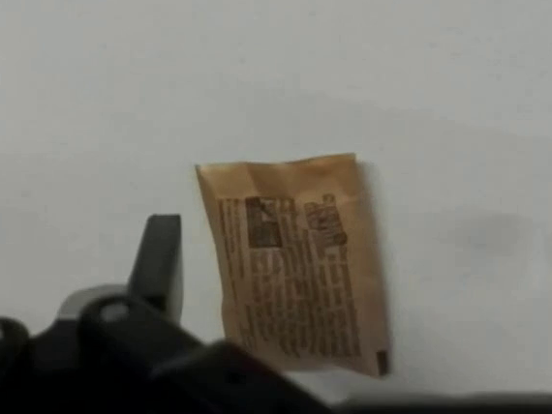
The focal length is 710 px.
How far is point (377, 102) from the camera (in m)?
0.179
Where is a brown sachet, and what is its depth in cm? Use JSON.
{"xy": [304, 318], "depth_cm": 20.0}
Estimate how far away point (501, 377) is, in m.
0.184
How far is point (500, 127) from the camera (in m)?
0.169
